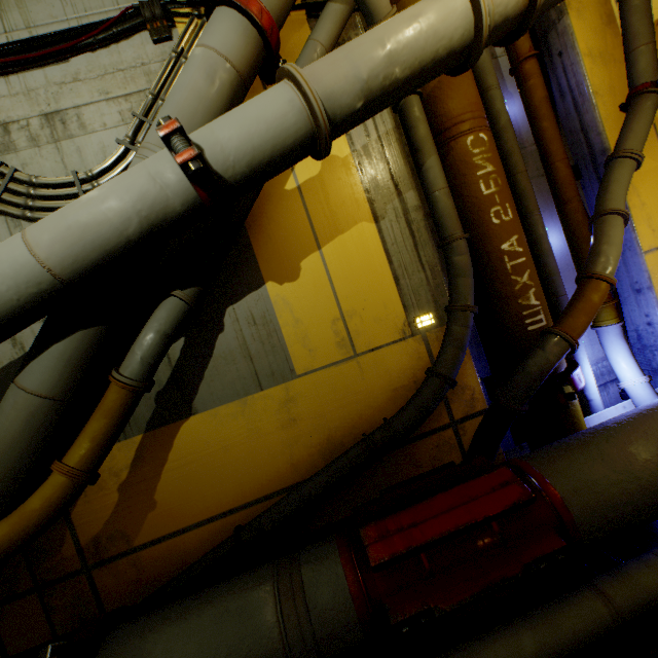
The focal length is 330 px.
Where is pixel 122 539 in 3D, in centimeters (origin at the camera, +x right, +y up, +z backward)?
(-201, -205, -320)

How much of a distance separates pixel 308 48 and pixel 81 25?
2.18 meters

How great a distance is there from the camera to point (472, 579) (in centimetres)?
216

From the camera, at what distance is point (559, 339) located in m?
3.01

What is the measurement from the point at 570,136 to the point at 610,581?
4799 mm

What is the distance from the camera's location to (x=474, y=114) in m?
3.39

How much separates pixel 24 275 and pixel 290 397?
227 centimetres

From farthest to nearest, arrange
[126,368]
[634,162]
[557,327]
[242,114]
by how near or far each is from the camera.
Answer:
[634,162] > [557,327] > [126,368] > [242,114]

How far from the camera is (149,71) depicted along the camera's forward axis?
3281mm

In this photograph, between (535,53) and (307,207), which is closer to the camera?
(307,207)

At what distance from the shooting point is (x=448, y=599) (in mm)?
2102

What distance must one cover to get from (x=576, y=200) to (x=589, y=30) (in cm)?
200

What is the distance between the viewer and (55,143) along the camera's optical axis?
10.4ft

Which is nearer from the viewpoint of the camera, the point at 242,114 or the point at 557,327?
the point at 242,114

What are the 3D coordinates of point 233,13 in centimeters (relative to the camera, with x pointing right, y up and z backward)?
(-77, 254, -265)

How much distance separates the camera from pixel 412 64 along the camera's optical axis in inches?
94.0

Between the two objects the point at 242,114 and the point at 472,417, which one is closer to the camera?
the point at 242,114

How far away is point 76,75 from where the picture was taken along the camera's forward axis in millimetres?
3203

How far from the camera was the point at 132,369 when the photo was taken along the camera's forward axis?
8.38 feet

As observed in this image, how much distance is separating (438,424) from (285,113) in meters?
3.20

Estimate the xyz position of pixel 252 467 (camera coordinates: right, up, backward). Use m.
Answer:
(-0.78, -1.41, -3.35)

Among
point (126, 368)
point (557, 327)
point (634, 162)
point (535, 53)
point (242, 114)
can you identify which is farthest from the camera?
point (535, 53)

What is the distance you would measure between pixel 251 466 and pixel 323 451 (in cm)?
74
